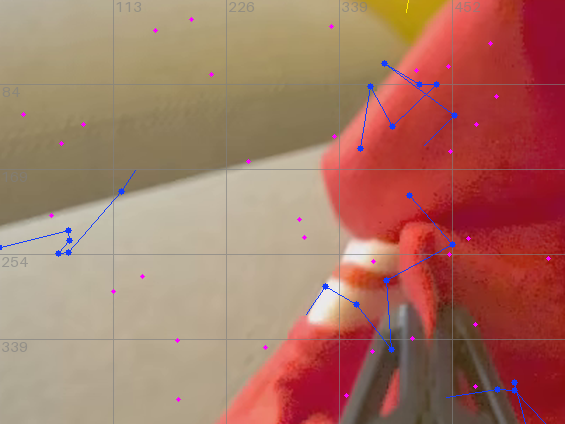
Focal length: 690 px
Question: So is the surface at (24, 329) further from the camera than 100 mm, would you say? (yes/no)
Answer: Yes.

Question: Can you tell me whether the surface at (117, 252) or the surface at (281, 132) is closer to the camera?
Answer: The closer one is the surface at (117, 252).

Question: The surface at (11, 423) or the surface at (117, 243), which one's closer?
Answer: The surface at (11, 423), by the look of it.

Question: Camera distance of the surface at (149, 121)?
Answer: The surface at (149, 121) sits about 488 mm away.

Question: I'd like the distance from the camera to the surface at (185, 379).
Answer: 211 mm, roughly.

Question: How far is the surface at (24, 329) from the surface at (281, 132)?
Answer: My estimate is 318 mm.

